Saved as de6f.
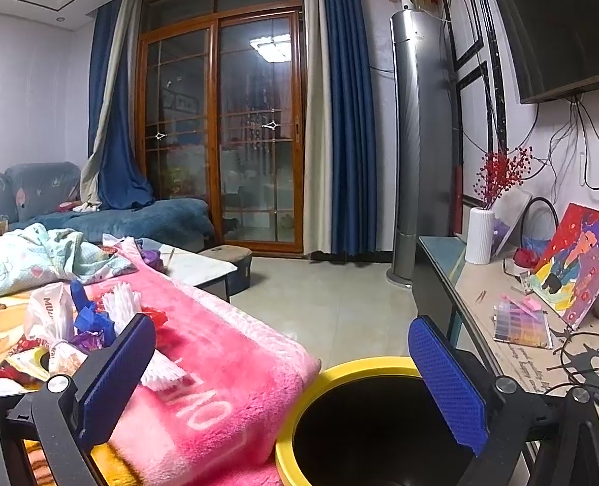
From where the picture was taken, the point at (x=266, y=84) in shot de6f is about 243 cm away.
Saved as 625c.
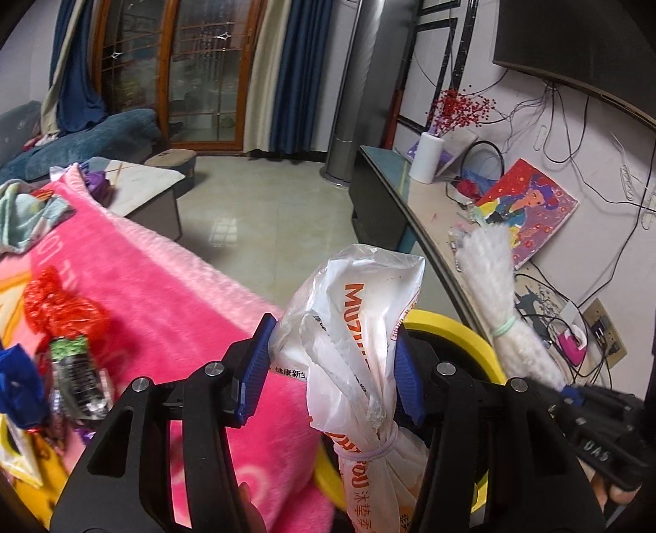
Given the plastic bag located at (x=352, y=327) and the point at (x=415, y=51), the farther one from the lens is the point at (x=415, y=51).
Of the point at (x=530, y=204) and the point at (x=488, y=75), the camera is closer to the point at (x=530, y=204).
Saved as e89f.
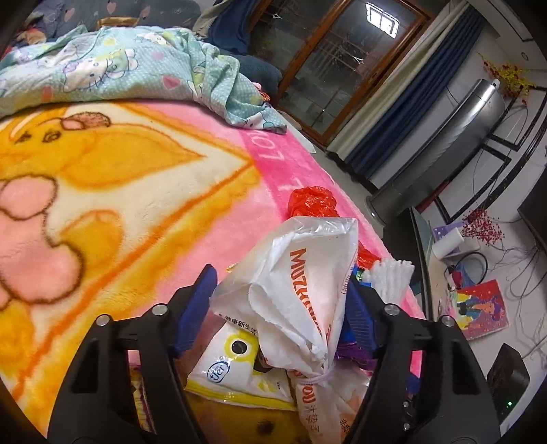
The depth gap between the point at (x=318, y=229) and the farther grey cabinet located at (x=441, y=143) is 117 cm.
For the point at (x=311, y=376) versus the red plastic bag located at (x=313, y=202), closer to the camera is the point at (x=311, y=376).
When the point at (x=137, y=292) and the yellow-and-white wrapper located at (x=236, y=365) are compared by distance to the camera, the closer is the yellow-and-white wrapper located at (x=236, y=365).
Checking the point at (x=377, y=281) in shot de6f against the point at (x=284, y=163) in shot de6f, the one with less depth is the point at (x=377, y=281) in shot de6f.
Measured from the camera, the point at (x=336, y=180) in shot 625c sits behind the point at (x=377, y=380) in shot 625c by 169 cm.
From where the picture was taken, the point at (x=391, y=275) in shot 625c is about 11 cm away.
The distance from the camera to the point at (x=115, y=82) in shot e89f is 19 cm.
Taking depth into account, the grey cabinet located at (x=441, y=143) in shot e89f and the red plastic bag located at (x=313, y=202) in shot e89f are 183 cm apart.
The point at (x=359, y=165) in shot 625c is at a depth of 118 cm.
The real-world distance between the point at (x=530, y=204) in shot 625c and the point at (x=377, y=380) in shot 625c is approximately 83 cm.
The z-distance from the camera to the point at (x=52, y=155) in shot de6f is 255 cm.
